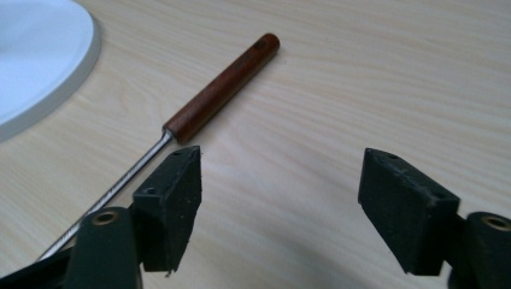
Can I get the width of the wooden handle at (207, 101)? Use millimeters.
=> 18 mm
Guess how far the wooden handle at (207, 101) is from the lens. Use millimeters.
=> 185 mm
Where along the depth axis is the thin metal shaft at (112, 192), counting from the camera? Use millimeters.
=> 163 mm
